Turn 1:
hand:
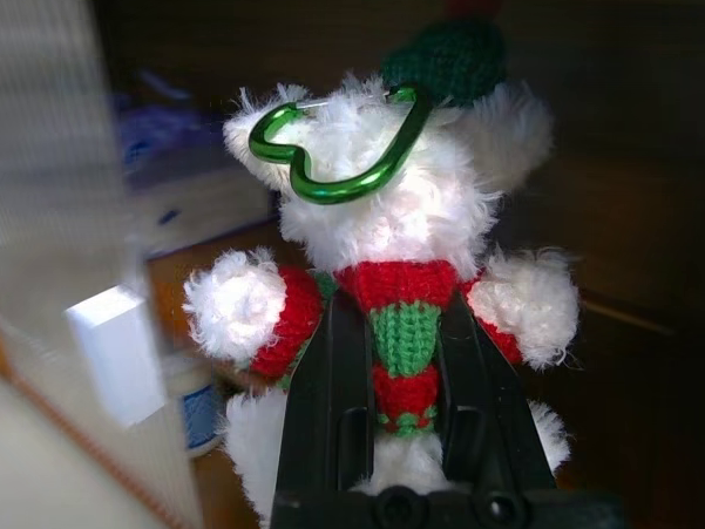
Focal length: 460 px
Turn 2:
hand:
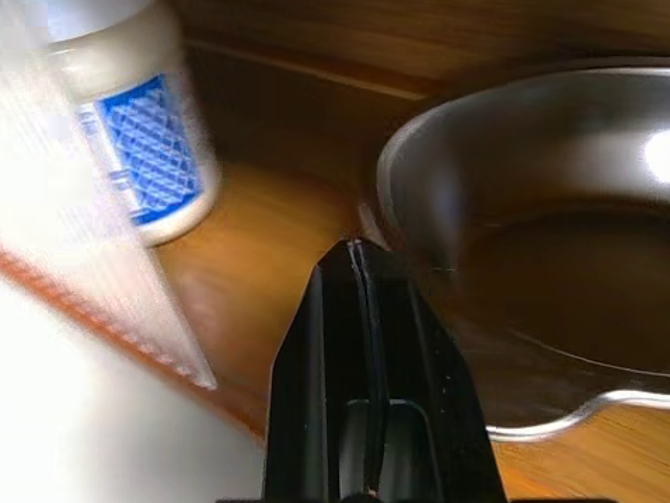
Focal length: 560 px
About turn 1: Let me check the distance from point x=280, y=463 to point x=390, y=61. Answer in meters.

0.082 m.

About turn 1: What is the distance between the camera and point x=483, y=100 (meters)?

0.095 m.

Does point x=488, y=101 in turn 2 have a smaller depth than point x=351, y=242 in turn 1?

No.

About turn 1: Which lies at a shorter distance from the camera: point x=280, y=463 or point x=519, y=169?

Point x=280, y=463.

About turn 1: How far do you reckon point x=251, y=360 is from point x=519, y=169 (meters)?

0.072 m.

